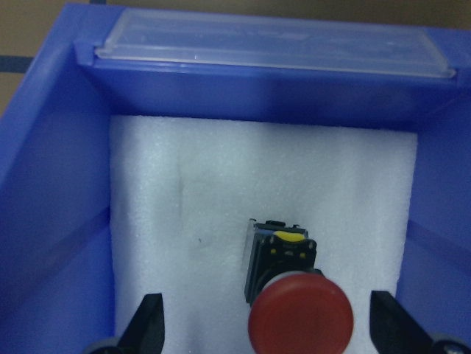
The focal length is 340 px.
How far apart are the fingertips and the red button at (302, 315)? 0.04m
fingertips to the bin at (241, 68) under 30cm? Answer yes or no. Yes
